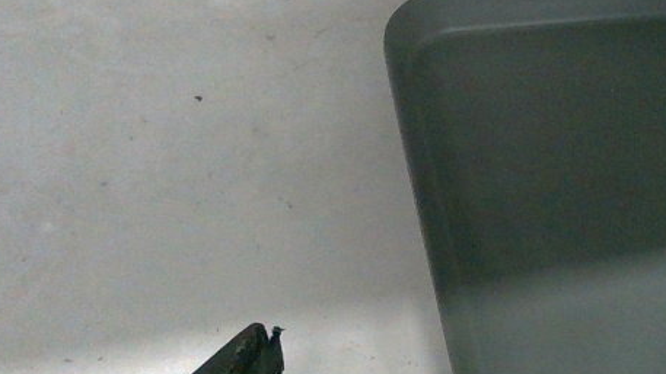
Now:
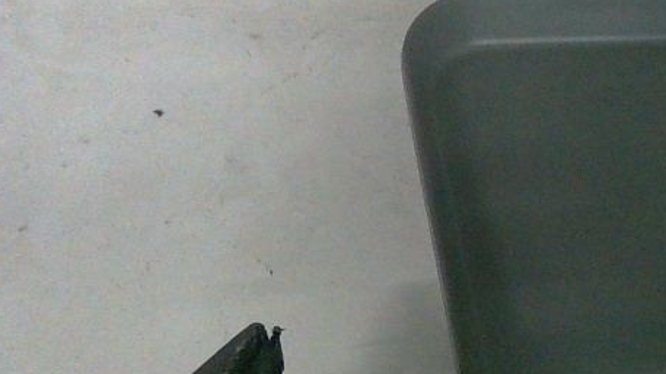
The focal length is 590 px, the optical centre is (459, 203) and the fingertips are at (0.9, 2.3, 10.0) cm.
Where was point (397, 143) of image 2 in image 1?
[385, 112]
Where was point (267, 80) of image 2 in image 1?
[281, 70]
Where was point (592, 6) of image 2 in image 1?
out of view
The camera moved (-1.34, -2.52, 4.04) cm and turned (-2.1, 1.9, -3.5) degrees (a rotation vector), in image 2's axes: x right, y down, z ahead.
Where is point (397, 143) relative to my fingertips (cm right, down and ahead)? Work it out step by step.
Same point in image 1: (385, 112)
Lens distortion: small
Without the rotation = (385, 112) rotated by (2.1, -1.9, 3.5) degrees = (371, 84)
Parallax in y = 84 − 143 = -59 px
Pixels from centre = 84 − 203 = -119 px
Depth = (focal length × move down − pixels from centre × move ahead) ÷ parallax = (590 × (-2.52) − (-119) × 4.04) ÷ (-59) = (-1486.8 − (-480.76)) ÷ (-59) = -1006.04 ÷ (-59) = 17.1 cm
Right of the camera = (x − centre x) × depth ÷ focal length = (397 − 459) × 17.1 ÷ 590 = -1.8 cm
Down from the camera = (y − centre y) × depth ÷ focal length = (143 − 203) × 17.1 ÷ 590 = -1.7 cm
Offset = (right, down, depth) − fingertips = (-1.8, -1.7, 17.1) − (0.9, 2.3, 10.0) = (-2.7, -4.0, 7.1) cm
Would the fingertips close on that exact spot? no
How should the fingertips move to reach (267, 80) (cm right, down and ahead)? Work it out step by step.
Same point in image 1: (281, 70)
Lens distortion: small
Without the rotation = (281, 70) rotated by (2.1, -1.9, 3.5) degrees = (267, 34)
Parallax in y = 34 − 80 = -46 px
Pixels from centre = 34 − 203 = -169 px
Depth = (focal length × move down − pixels from centre × move ahead) ÷ parallax = (590 × (-2.52) − (-169) × 4.04) ÷ (-46) = (-1486.8 − (-682.76)) ÷ (-46) = -804.04 ÷ (-46) = 17.5 cm
Right of the camera = (x − centre x) × depth ÷ focal length = (267 − 459) × 17.5 ÷ 590 = -5.7 cm
Down from the camera = (y − centre y) × depth ÷ focal length = (80 − 203) × 17.5 ÷ 590 = -3.6 cm
Offset = (right, down, depth) − fingertips = (-5.7, -3.6, 17.5) − (0.9, 2.3, 10.0) = (-6.6, -5.9, 7.5) cm
Would the fingertips close on that exact spot? no
